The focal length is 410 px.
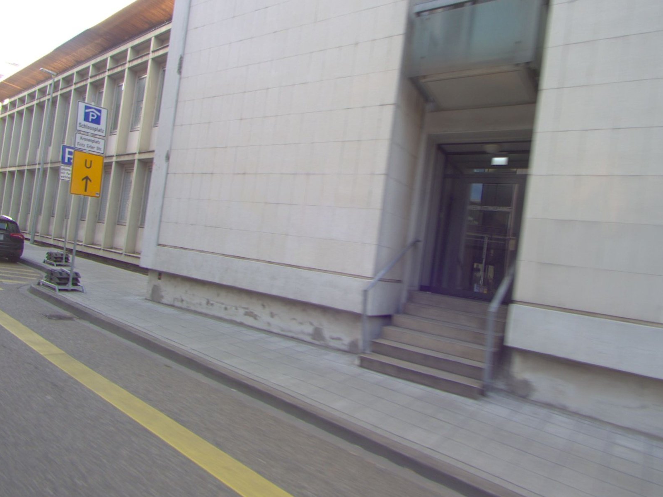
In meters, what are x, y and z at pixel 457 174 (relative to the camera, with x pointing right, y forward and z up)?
(2.37, 7.60, 1.33)

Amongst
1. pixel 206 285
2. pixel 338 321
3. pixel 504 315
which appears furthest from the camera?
pixel 206 285

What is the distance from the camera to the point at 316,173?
6.74m

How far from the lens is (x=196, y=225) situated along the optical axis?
8.36 meters

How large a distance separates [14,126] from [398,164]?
3019cm

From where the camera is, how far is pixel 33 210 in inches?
922

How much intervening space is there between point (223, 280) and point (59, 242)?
16493mm

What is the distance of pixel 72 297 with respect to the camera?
8.61 meters

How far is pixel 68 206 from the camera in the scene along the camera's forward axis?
2094 centimetres

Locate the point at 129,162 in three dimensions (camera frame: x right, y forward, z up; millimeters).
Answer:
(-7845, 16462, 3206)

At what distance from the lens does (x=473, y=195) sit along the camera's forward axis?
1041cm

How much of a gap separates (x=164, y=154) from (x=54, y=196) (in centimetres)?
1695

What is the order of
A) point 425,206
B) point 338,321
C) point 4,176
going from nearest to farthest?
point 338,321 → point 425,206 → point 4,176

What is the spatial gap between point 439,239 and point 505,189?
9.80 ft

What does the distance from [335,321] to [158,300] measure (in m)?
4.58

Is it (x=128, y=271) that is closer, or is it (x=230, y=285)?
(x=230, y=285)

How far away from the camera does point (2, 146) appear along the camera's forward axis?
2856 cm

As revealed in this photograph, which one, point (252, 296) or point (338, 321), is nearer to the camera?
point (338, 321)

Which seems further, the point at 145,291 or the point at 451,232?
the point at 145,291

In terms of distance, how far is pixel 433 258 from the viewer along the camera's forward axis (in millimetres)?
7688

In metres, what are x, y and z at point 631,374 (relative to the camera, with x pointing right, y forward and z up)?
(3.21, 4.17, -1.29)

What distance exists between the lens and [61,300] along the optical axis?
320 inches

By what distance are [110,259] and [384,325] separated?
13719 millimetres
